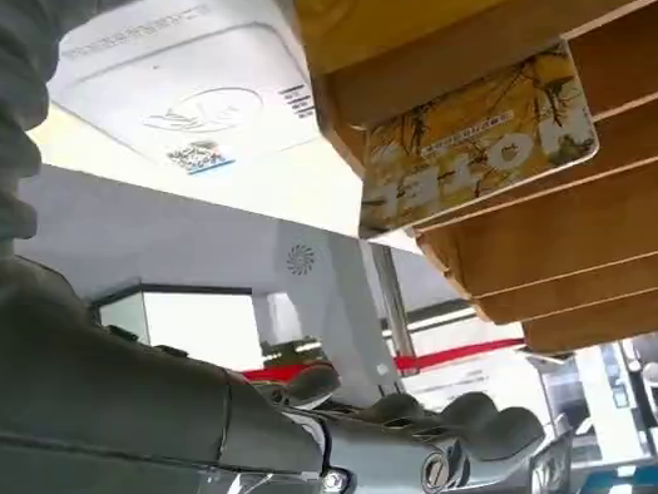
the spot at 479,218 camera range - 22.0 cm
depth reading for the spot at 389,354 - 155.8 cm
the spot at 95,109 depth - 18.9 cm
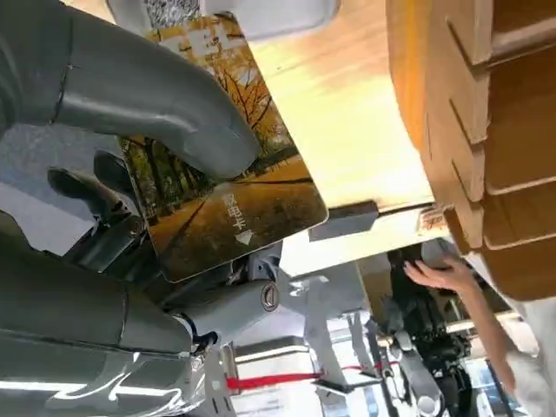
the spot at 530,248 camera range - 17.4 cm
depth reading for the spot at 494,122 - 14.2 cm
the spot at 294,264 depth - 56.2 cm
